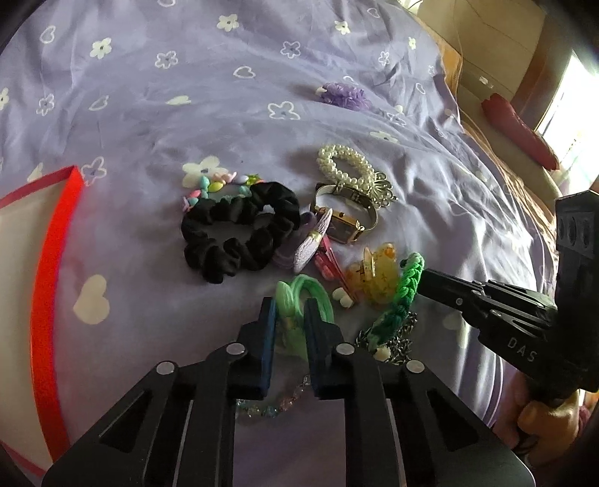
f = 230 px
(1) how wide would u say the black fabric scrunchie is
Solution: 2.0 inches.
(2) Please give distance of the lilac flowered bedspread at <150, 95> from the black fabric scrunchie at <204, 256>.
Solution: 11.3 inches.
(3) How long is the black fabric scrunchie please?
Solution: 3.1 inches.
